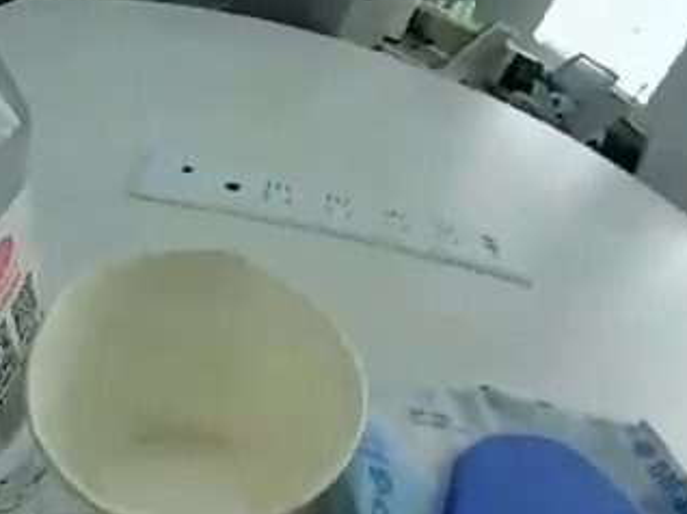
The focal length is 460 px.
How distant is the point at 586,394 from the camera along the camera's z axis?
230 millimetres

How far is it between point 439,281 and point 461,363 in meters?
0.058

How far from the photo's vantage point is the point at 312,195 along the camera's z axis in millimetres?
290

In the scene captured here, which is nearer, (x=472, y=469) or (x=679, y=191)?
(x=472, y=469)

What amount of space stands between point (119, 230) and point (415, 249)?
0.173 meters

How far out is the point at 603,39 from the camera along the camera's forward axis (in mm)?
2816

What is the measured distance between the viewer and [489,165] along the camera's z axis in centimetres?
41.0

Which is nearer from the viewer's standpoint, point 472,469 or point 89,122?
point 472,469

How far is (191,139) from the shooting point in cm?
30.4

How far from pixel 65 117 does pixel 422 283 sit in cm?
28.8

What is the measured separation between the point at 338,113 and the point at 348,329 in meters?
0.241

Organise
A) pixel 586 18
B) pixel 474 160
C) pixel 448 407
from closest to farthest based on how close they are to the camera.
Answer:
1. pixel 448 407
2. pixel 474 160
3. pixel 586 18

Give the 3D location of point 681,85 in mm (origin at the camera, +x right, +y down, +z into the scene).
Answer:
(1924, -1124, 2022)

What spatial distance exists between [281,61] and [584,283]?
14.64 inches

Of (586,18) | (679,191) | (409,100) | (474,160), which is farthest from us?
(586,18)

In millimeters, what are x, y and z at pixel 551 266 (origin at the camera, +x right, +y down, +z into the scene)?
(154, 4, 316)

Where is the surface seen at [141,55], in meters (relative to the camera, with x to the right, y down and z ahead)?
(-0.206, -0.212, 0.403)

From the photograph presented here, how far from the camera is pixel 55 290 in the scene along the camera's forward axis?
0.610 ft

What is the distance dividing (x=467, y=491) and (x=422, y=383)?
0.208ft

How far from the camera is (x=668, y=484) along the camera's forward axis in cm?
16.4

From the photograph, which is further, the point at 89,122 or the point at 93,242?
the point at 89,122

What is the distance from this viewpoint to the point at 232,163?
294mm

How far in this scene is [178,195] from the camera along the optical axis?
0.841 feet
